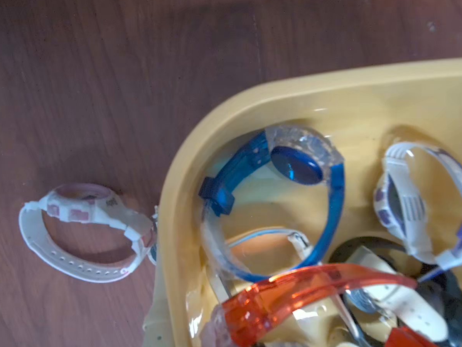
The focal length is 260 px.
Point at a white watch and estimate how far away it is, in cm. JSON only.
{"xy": [88, 203], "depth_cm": 14.0}
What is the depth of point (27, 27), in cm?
14.3
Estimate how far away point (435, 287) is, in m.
0.145
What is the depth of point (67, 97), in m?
0.151
